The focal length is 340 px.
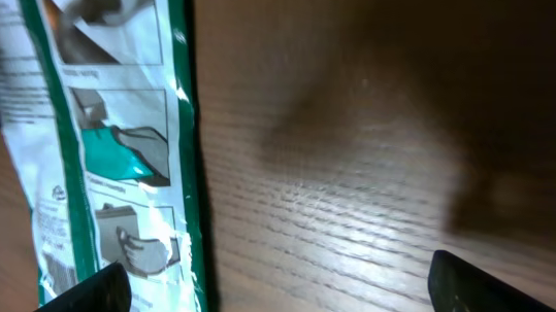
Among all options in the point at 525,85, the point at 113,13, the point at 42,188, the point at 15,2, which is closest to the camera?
the point at 525,85

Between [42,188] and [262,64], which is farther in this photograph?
[42,188]

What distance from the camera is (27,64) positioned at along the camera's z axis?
6.52 inches

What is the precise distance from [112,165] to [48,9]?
75 millimetres

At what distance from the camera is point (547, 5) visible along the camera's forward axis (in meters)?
0.08

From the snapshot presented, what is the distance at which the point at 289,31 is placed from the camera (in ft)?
0.36

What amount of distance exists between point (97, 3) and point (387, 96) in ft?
0.40

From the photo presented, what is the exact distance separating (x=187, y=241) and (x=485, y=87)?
0.417 feet

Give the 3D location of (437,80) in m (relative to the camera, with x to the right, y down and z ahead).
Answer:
(0.045, -0.021, 0.096)

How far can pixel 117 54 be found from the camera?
0.455ft

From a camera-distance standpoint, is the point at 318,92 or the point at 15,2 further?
the point at 15,2

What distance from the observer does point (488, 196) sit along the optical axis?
9.8 centimetres

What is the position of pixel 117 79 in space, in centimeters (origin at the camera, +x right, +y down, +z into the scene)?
(-6.9, -3.3, 14.2)

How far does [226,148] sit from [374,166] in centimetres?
5.7

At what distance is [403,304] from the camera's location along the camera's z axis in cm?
11.9

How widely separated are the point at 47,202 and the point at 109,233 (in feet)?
0.18

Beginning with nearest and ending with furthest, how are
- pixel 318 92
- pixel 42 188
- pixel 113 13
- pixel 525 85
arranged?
pixel 525 85 < pixel 318 92 < pixel 113 13 < pixel 42 188

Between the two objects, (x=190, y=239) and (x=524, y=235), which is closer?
(x=524, y=235)

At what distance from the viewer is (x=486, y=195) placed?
0.323ft

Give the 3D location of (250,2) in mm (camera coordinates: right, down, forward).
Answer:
(-9, -51, 112)

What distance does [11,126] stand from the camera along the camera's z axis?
18.7cm

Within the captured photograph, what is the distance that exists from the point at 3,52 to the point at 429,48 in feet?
0.66

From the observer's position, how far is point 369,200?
11.4 centimetres
